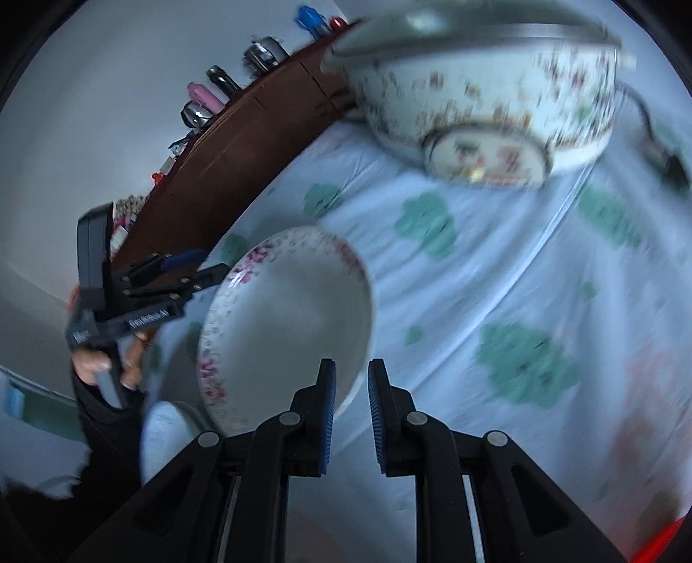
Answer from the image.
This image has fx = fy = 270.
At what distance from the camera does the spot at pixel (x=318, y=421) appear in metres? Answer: 0.079
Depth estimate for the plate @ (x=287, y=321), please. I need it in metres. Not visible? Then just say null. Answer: 0.217
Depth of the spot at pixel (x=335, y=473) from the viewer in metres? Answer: 0.148
